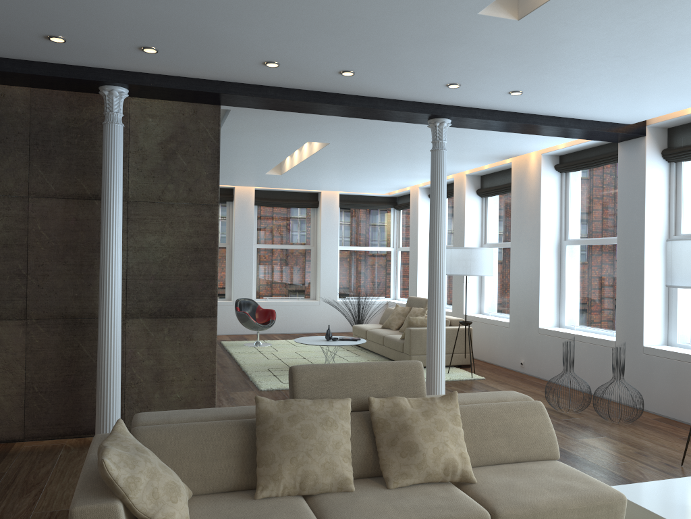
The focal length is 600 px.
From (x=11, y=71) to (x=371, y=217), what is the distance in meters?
9.48

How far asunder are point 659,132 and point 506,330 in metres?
3.52

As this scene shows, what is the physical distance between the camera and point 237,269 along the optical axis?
12.2m

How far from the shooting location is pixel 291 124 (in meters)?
6.51

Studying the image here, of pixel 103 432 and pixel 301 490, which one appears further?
pixel 103 432

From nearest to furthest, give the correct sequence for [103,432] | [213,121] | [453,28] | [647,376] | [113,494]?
[113,494] → [453,28] → [103,432] → [213,121] → [647,376]

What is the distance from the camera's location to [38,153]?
493 centimetres

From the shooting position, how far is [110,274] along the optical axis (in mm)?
4816

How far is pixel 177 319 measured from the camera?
17.3 feet

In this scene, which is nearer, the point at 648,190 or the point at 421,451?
the point at 421,451

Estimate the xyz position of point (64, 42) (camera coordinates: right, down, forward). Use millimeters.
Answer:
(-1946, -1497, 4143)

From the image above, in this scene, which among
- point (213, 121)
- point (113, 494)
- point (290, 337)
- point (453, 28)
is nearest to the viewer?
point (113, 494)

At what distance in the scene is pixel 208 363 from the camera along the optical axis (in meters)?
5.35

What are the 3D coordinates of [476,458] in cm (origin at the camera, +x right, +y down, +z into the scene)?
(73, 110, 331)

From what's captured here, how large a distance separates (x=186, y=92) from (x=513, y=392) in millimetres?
3464

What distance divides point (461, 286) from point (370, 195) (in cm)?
401

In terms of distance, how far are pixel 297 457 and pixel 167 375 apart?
2.72m

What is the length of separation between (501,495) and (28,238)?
4.12 metres

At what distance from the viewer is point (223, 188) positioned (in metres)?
12.3

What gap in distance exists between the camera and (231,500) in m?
2.79

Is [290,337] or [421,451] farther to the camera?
[290,337]

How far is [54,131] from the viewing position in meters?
4.97

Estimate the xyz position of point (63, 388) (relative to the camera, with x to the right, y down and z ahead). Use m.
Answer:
(-2.36, 1.08, 4.99)
